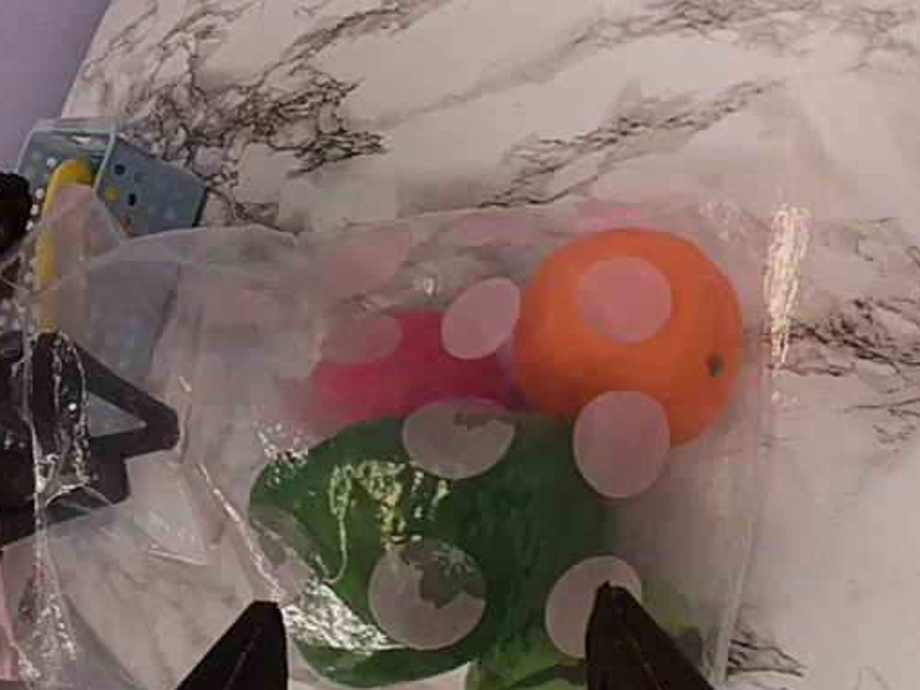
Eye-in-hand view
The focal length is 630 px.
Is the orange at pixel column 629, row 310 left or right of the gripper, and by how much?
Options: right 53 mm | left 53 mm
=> right 53 mm
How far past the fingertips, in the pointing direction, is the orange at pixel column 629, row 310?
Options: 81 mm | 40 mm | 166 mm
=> 81 mm
